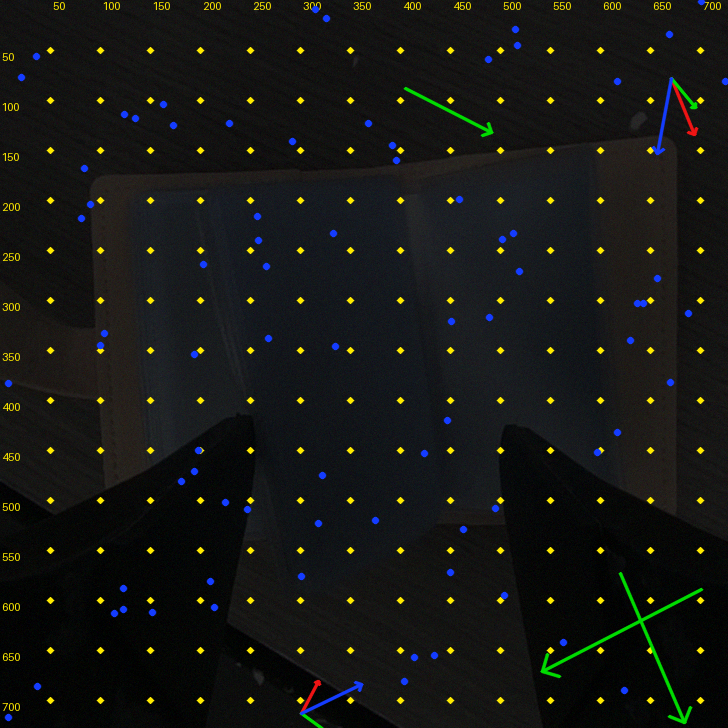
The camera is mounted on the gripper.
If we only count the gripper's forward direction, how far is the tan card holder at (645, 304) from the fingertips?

About 0.043 m, forward only.

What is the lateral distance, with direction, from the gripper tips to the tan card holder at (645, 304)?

Probably 0.073 m right.

